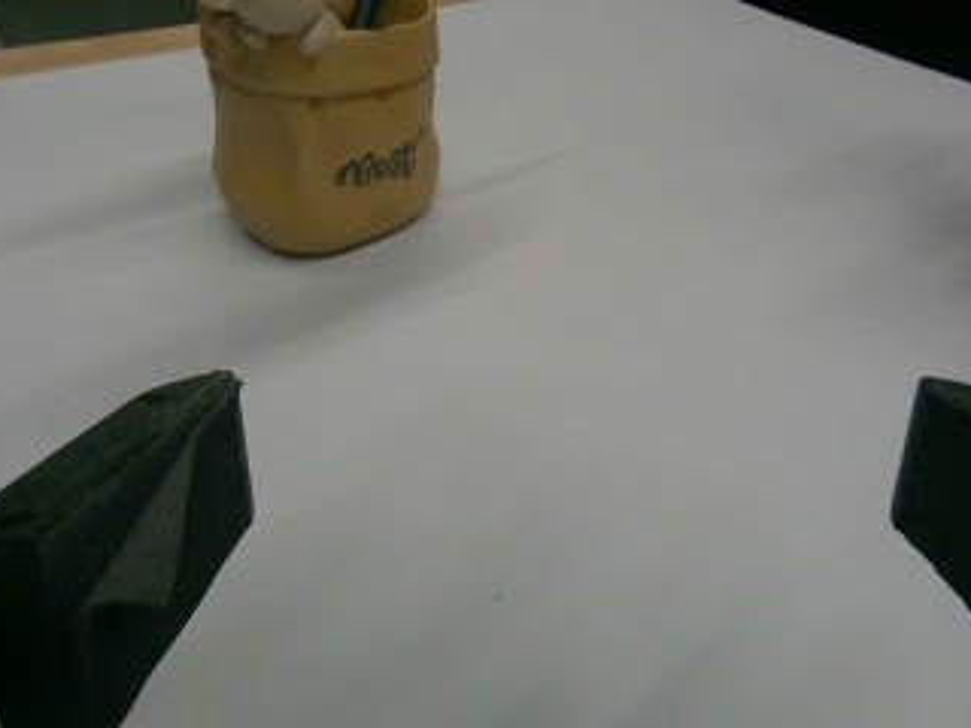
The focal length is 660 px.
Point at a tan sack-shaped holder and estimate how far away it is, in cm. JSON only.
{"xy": [326, 153], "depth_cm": 21.7}
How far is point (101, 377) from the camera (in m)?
0.193
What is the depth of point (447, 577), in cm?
15.9
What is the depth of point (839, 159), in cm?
35.1
